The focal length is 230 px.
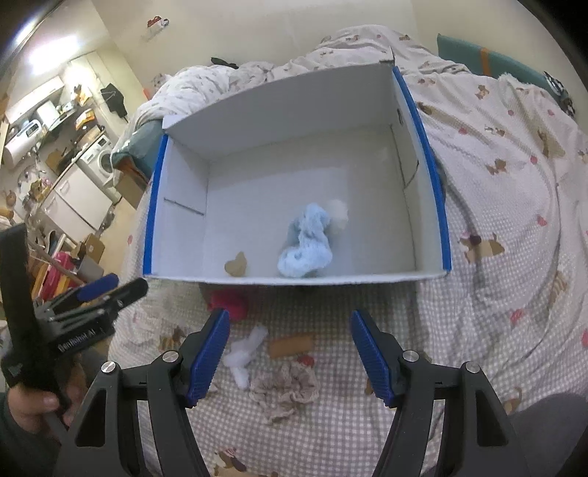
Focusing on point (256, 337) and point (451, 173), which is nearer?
point (256, 337)

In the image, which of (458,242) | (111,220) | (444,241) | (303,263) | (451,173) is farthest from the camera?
(111,220)

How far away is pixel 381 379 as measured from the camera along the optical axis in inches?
2.78

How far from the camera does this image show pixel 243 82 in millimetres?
899

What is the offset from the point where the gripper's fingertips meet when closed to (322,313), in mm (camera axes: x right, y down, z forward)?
(34, 35, 133)

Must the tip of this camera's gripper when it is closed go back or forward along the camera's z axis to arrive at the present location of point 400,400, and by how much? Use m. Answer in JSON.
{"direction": "back", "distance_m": 0.070}

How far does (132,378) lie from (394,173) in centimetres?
32.5

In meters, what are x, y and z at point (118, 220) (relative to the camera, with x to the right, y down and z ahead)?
(-1.856, -0.360, 1.871)

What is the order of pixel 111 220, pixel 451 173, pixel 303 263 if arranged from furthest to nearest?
pixel 111 220, pixel 451 173, pixel 303 263

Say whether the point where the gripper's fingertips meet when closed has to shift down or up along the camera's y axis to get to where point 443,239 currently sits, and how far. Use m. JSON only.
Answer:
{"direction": "up", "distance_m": 0.048}

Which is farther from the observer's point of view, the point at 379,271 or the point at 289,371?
the point at 379,271

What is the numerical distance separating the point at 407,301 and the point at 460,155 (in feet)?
0.99

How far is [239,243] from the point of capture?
0.33 metres

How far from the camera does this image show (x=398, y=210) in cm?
26.1

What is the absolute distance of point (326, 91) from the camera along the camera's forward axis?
0.726ft

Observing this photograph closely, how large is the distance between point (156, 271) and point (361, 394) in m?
0.29

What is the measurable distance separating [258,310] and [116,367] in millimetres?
228

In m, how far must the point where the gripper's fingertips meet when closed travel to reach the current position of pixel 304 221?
0.12

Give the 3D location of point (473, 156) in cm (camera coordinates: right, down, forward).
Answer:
(34.3, -18.6, 29.3)

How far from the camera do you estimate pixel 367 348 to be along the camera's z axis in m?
0.09

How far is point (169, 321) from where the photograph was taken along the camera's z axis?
12.14 inches

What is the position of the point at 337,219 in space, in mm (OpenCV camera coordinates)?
(48, -38, 237)

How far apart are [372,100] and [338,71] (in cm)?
6.4

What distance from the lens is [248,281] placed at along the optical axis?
197 millimetres

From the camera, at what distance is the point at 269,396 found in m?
0.21

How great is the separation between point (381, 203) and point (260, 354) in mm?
242
